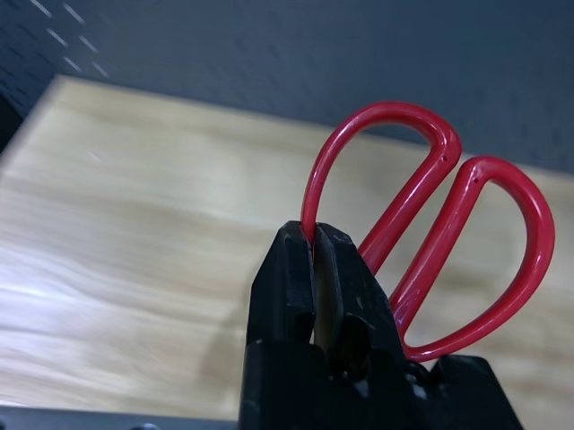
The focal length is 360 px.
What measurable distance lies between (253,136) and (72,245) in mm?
164

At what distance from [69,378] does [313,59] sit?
26.1cm

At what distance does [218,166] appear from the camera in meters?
0.294

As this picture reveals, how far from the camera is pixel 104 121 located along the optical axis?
0.321 metres

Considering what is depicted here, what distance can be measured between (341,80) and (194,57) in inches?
4.24

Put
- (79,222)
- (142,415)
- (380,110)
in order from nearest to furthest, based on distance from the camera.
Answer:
(380,110)
(142,415)
(79,222)

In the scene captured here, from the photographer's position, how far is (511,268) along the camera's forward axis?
247 mm

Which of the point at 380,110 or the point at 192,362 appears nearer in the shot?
the point at 380,110

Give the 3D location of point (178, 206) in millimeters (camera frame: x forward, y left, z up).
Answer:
(278, 82, 9)

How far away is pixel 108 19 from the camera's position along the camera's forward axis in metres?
0.237

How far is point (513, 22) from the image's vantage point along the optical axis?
20.4cm

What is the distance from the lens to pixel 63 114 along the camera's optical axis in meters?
0.326

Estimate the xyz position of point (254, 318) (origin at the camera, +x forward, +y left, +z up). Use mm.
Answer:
(82, 7, -23)

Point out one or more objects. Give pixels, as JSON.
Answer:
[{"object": "red scissors", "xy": [529, 259]}]

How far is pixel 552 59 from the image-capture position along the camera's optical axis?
0.221 metres

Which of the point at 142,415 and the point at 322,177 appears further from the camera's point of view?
the point at 142,415

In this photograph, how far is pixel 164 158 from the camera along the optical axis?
0.981ft

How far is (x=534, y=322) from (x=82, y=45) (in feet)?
1.207
